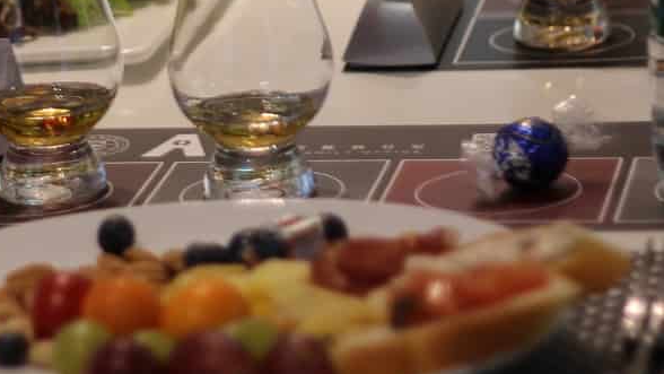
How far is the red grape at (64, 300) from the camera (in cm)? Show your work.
Edges: (68, 270), (43, 338)
Physical size ≈ 2.4 cm
Apparent size = √((68 − 43)² + (338 − 270)²) = 72 px
Focal length ≈ 3190 px
Distance = focal length × physical size ÷ apparent size = 3190 × 2.4 ÷ 72 = 106.3 cm
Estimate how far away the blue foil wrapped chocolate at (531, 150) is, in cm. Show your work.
Edges: (492, 153), (569, 153)
Physical size ≈ 3.0 cm
Apparent size = 569 − 492 = 77 px
Distance = focal length × physical size ÷ apparent size = 3190 × 3.0 ÷ 77 = 124.3 cm
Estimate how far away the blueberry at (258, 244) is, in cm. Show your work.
Edges: (228, 251), (286, 239)
Physical size ≈ 2.0 cm
Apparent size = √((286 − 228)² + (251 − 239)²) = 59 px
Distance = focal length × physical size ÷ apparent size = 3190 × 2.0 ÷ 59 = 108.1 cm
